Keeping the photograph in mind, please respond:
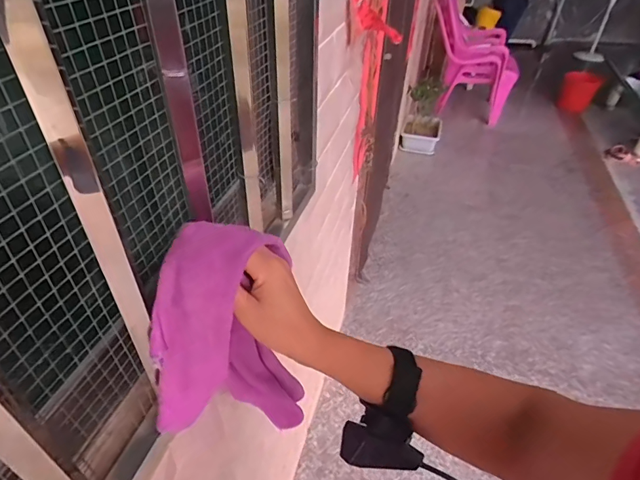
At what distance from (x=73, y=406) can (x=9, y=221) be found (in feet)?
0.52

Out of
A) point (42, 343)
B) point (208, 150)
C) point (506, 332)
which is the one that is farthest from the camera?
point (506, 332)

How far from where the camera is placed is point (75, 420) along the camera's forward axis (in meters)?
0.32

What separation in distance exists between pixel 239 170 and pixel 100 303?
9.04 inches

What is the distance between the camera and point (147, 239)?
13.86 inches

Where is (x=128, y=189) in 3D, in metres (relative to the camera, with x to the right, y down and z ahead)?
(-0.148, -0.039, 0.319)

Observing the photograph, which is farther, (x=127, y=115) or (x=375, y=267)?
(x=375, y=267)

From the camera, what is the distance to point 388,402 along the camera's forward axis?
1.166 ft

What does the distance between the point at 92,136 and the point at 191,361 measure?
0.20m

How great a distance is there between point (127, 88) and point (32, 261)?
0.14 meters

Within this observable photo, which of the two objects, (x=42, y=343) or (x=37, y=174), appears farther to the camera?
(x=42, y=343)

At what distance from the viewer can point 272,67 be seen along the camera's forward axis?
20.10 inches

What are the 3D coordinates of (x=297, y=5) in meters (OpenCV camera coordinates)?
(-0.031, -0.325, 0.569)

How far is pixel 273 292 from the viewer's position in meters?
0.35

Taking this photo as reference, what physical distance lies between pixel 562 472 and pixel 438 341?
1.56 metres

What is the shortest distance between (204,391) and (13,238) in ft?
0.69

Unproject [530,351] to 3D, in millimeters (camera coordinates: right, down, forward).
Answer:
(892, 473, 1735)

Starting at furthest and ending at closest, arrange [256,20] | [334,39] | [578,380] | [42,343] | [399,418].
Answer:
[578,380]
[334,39]
[256,20]
[399,418]
[42,343]

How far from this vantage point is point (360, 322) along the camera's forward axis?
1760 millimetres

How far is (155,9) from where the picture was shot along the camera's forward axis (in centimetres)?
28.6

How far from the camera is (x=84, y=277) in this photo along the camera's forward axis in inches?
11.48

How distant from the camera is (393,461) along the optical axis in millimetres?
352

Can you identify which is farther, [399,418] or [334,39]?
[334,39]
